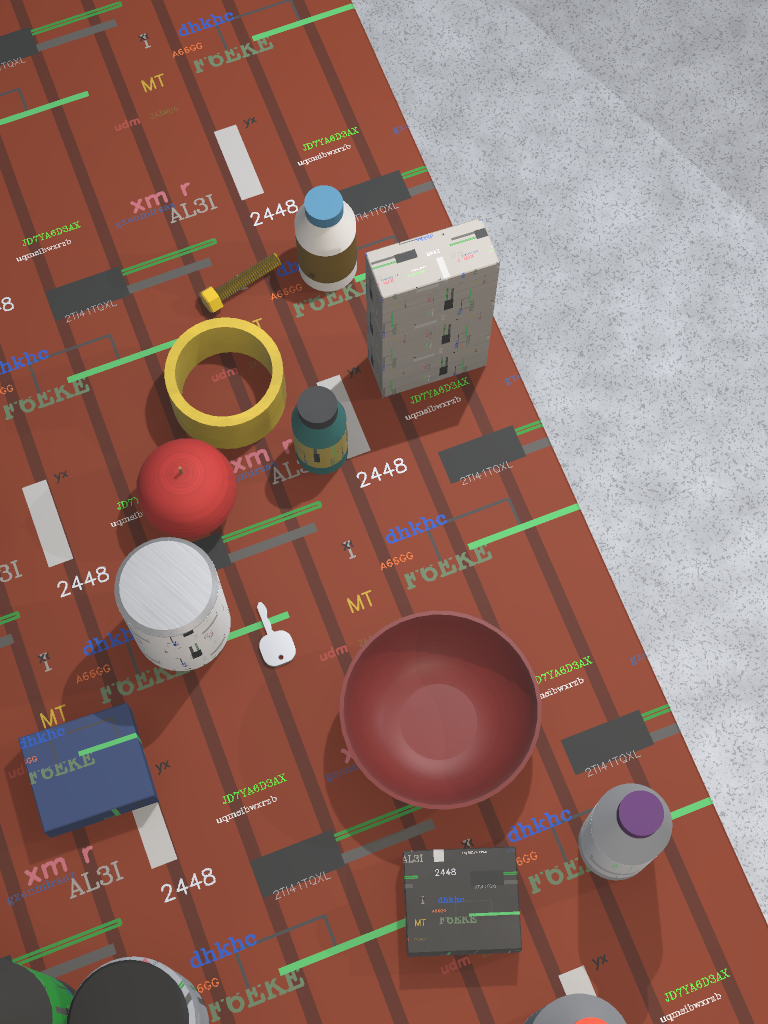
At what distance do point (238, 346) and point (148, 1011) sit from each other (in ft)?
1.746

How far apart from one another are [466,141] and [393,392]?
0.899m

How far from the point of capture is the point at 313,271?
4.563 feet

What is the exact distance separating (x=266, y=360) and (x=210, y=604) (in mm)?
246

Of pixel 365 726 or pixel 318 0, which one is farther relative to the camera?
pixel 318 0

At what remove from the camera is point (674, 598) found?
78.78 inches

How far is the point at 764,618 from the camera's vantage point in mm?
1993

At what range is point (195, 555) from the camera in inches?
48.47

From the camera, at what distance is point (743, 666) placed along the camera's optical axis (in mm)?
1975

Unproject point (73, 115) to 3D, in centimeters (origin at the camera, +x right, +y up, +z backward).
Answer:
(-26.5, 33.8, -147.4)

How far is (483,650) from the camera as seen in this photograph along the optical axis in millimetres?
1297

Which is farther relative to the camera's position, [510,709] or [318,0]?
[318,0]

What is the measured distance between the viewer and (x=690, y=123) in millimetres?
2205

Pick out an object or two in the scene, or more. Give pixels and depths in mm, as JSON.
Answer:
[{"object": "bowl", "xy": [440, 710], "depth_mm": 1302}, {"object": "bottle", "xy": [319, 431], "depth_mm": 1296}]

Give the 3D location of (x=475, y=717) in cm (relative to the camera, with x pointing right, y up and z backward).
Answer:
(6.9, -15.5, -130.1)

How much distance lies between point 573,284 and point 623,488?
10.70 inches

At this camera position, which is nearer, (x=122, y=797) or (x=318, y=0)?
(x=122, y=797)

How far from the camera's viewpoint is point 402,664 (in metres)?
1.305
